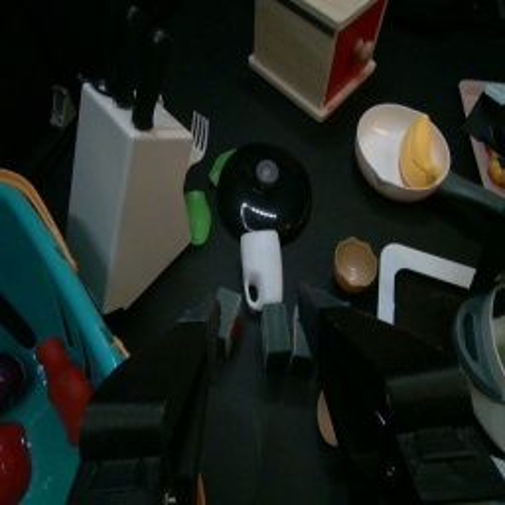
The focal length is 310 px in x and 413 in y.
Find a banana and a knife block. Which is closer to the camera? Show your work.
Banana: at (419, 168), depth ≈ 37.2 cm
Knife block: at (127, 208), depth ≈ 24.5 cm
Compare the depths: 24.5 < 37.2
Closer to the camera: knife block
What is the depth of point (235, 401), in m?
0.271
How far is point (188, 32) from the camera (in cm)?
52.9
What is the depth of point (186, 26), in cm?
53.6
